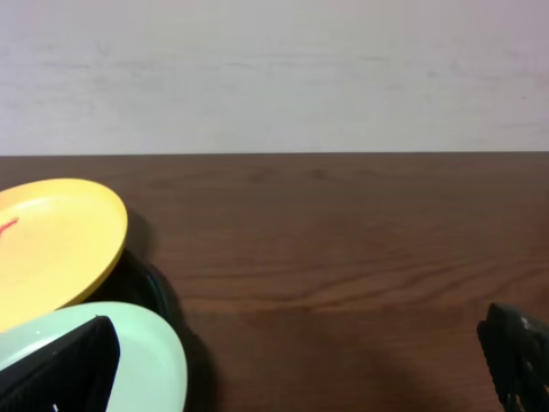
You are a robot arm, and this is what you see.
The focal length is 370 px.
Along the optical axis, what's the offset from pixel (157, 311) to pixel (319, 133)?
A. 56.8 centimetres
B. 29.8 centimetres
B.
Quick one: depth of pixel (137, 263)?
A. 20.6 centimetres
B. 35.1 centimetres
B.
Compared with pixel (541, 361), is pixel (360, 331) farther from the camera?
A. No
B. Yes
B.
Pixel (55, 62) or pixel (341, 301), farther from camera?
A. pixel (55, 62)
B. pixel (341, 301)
A.
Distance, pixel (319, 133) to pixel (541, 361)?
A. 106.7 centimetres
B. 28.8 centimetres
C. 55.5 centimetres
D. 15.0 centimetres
C.
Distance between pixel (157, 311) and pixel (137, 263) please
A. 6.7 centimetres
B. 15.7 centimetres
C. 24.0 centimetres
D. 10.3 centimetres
A.
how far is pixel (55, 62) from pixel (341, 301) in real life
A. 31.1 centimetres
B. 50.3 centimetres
B.
